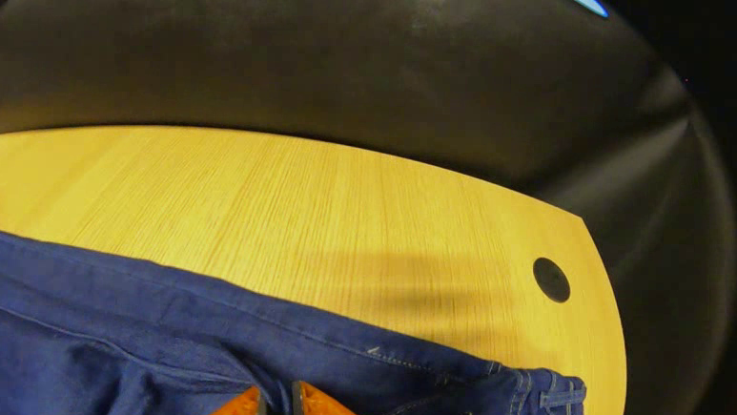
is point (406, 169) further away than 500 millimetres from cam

no

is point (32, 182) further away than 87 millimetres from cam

yes

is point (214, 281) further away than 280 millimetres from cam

no

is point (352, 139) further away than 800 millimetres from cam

no

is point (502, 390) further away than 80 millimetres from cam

yes

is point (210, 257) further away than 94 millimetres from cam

yes

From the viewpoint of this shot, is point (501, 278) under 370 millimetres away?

yes

